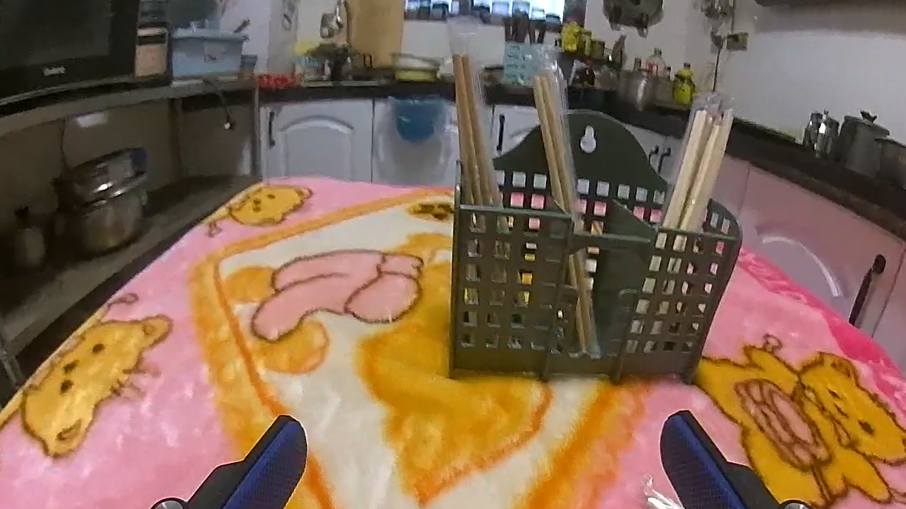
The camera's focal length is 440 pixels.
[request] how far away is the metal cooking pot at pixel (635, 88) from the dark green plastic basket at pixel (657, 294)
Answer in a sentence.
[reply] Measured point to point, the dark green plastic basket at pixel (657, 294) and the metal cooking pot at pixel (635, 88) are 56.9 in apart.
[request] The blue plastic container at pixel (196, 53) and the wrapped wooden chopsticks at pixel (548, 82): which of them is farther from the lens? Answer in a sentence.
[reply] Of the two, the blue plastic container at pixel (196, 53) and the wrapped wooden chopsticks at pixel (548, 82), the farther is the blue plastic container.
